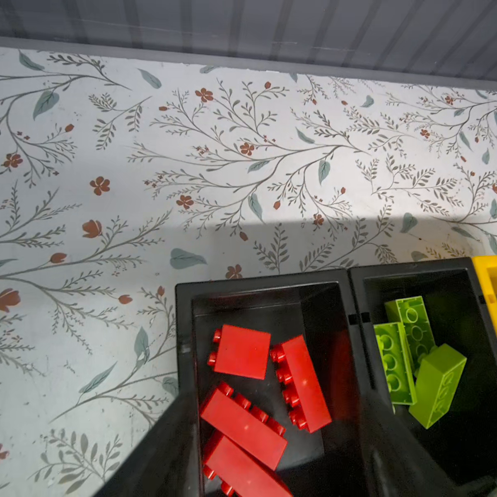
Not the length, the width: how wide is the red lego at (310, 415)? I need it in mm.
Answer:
31mm
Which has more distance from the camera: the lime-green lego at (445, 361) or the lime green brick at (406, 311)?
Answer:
The lime green brick
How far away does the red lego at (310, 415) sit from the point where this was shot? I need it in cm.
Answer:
20.9cm
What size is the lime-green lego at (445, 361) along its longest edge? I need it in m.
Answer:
0.070m
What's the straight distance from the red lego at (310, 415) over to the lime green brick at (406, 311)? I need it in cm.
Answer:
13.1cm
